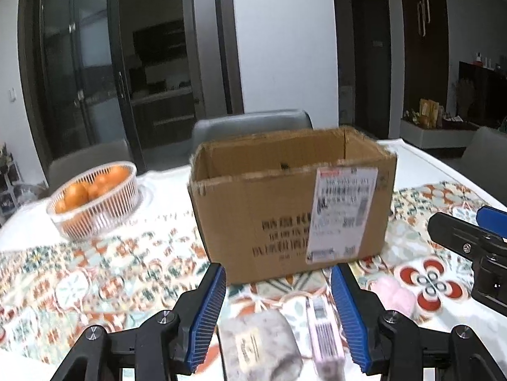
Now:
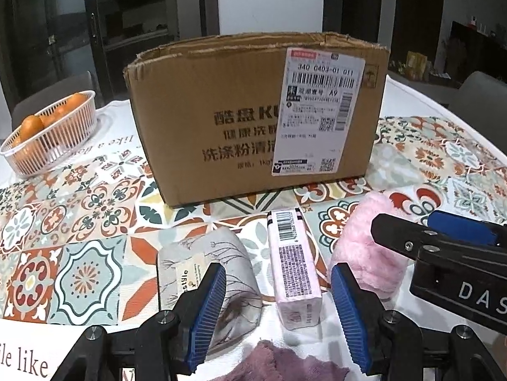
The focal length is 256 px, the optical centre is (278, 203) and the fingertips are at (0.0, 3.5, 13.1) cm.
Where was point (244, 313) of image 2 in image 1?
[289, 369]
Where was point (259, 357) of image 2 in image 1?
out of view
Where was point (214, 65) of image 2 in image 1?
[261, 187]
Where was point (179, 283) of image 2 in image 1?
[239, 349]
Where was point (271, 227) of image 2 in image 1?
[309, 310]
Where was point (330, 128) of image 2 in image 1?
[351, 224]
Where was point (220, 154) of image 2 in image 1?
[266, 250]
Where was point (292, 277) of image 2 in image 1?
[325, 344]
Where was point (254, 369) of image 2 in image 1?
out of view
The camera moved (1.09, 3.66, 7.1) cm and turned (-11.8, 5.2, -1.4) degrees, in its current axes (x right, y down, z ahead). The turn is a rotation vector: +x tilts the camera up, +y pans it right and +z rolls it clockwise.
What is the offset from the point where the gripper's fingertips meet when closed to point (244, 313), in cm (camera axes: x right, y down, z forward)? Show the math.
Match in image 1: (289, 369)
Lens distortion: too large to triangulate
Depth by eye ≈ 16.3 cm
Right of the camera ≈ -2.3 cm
Down from the camera ≈ 7.5 cm
Offset = (right, down, depth) - fingertips = (-2.3, 7.5, 16.3) - (0.0, 3.5, 13.1) = (-2.3, 4.0, 3.2) cm
Between the fingers? no
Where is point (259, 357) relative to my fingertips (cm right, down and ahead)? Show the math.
Match in image 1: out of view, so can't triangulate
Depth by eye ≈ 14.0 cm
Right of the camera ≈ -1.2 cm
Down from the camera ≈ 9.7 cm
Offset = (right, down, depth) - fingertips = (-1.2, 9.7, 14.0) - (0.0, 3.5, 13.1) = (-1.2, 6.2, 0.9) cm
Between the fingers? no
